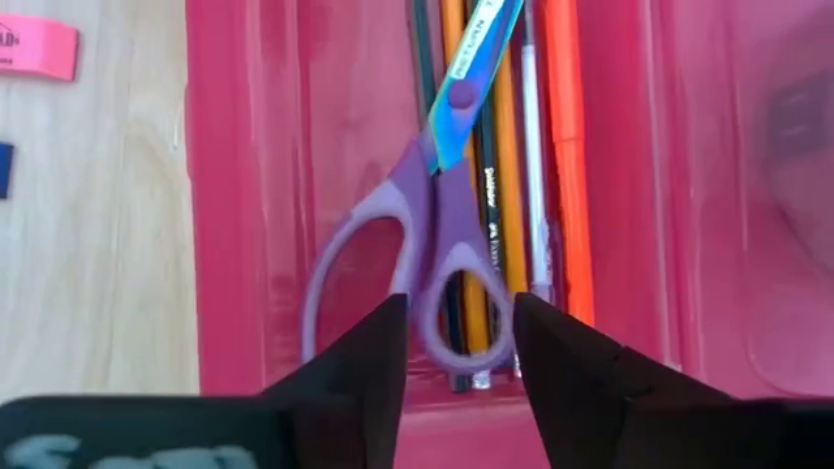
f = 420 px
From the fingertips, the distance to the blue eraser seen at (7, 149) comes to 17.2 centimetres.
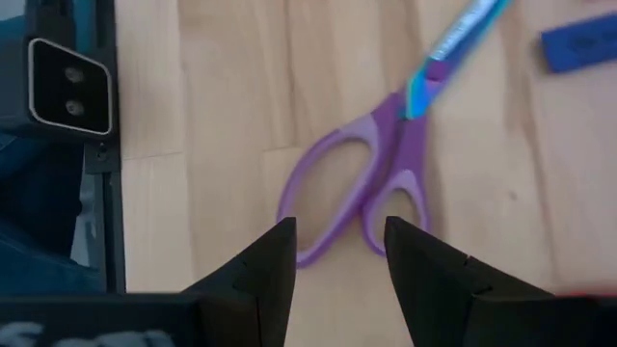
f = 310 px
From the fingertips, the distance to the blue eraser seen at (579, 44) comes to 14.6 centimetres.
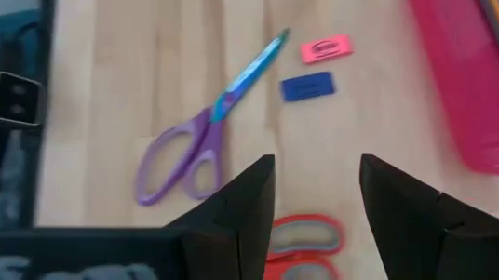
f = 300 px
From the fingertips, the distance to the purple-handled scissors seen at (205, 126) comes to 19.5 centimetres.
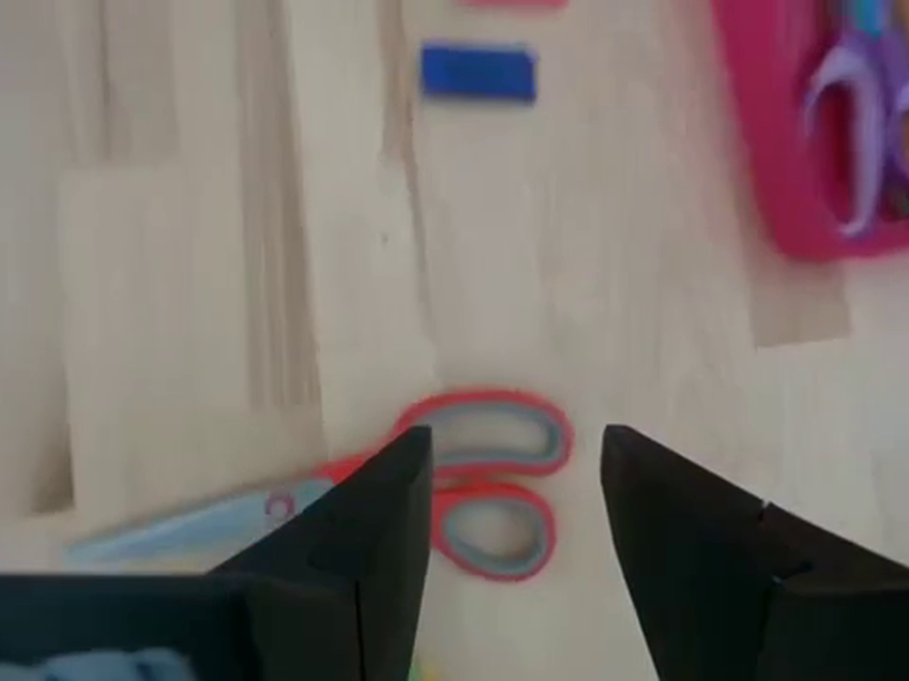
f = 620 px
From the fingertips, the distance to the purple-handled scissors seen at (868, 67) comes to 27.3 centimetres.
